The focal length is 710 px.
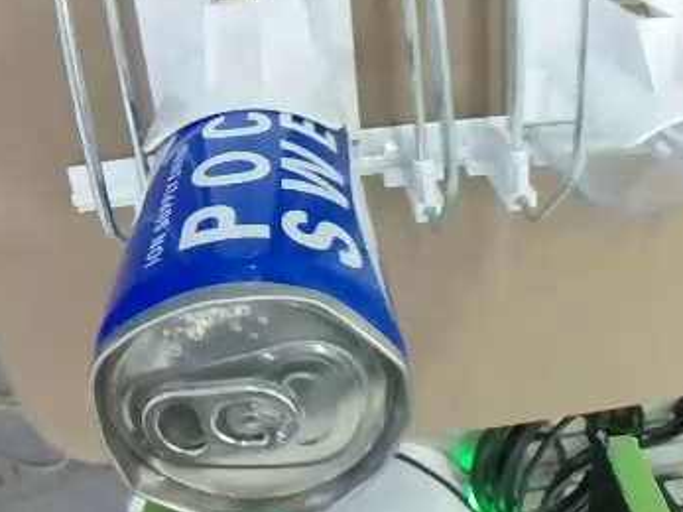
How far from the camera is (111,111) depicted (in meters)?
0.23

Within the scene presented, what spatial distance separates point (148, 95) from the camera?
8.83 inches

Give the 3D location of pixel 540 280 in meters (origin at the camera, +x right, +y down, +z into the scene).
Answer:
(0.080, 0.010, 0.279)

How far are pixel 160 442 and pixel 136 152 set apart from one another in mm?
142

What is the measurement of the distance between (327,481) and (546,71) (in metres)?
0.16

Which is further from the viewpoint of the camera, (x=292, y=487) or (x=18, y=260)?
(x=18, y=260)

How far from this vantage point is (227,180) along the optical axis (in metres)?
0.13

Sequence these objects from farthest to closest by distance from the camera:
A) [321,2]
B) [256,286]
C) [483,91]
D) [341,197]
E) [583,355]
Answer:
[583,355], [483,91], [321,2], [341,197], [256,286]

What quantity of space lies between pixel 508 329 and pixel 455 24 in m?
0.13

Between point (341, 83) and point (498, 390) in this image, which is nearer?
point (341, 83)

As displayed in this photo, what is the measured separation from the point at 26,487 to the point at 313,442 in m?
1.78

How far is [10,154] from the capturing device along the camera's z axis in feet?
0.76

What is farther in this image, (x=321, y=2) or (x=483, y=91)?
(x=483, y=91)

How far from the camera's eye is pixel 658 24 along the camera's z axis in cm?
18.1

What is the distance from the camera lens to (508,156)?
0.23 m

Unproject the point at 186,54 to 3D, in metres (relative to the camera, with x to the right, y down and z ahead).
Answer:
(-0.048, -0.062, 0.210)

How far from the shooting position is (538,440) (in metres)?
0.50

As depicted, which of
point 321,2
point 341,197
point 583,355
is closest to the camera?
point 341,197

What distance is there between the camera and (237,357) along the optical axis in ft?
0.35

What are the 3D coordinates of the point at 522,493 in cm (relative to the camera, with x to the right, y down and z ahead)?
(13.2, 17.5, 49.5)

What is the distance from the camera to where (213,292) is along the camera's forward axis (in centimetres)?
10.1

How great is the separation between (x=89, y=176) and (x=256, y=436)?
0.15 m

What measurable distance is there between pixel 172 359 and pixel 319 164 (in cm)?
5.2
